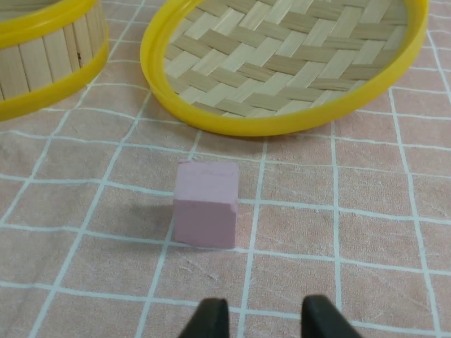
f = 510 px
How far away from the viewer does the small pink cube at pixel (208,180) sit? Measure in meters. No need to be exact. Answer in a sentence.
Looking through the camera, the small pink cube at pixel (208,180) is about 0.28 m away.
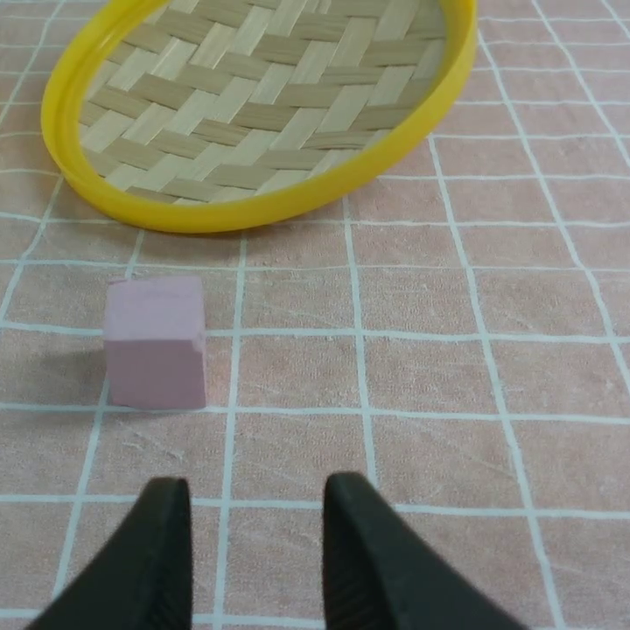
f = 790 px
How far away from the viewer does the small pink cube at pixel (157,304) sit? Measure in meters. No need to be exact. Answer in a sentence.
Looking through the camera, the small pink cube at pixel (157,304) is about 0.28 m away.
